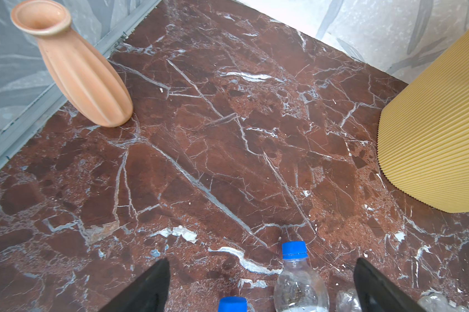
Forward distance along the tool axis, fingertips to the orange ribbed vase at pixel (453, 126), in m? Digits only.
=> 0.167
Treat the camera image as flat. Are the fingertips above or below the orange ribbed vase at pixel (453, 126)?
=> below
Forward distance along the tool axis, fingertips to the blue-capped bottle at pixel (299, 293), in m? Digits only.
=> 0.058
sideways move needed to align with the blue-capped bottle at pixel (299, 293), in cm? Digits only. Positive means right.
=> 4.3
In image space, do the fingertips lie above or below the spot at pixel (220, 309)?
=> above
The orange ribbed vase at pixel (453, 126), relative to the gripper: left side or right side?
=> right
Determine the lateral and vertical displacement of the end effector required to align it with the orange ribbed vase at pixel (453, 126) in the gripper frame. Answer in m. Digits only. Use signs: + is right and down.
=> [0.247, -0.022]
